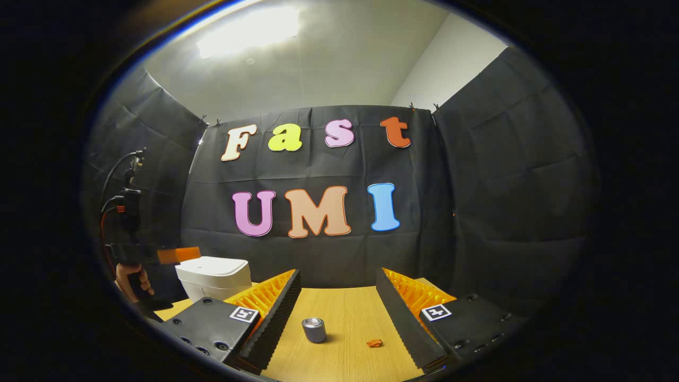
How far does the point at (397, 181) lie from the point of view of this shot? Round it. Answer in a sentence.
Along the camera's viewing axis, the point at (397, 181) is 39 inches out.
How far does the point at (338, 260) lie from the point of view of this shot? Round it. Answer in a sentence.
Along the camera's viewing axis, the point at (338, 260) is 36 inches out.
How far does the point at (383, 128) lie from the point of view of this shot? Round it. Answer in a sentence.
Along the camera's viewing axis, the point at (383, 128) is 42 inches out.
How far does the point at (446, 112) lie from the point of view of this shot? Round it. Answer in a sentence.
Along the camera's viewing axis, the point at (446, 112) is 35 inches out.
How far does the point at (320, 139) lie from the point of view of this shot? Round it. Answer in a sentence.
Along the camera's viewing axis, the point at (320, 139) is 41 inches out.
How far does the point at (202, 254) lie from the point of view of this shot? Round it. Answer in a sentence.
Along the camera's viewing axis, the point at (202, 254) is 34 inches out.
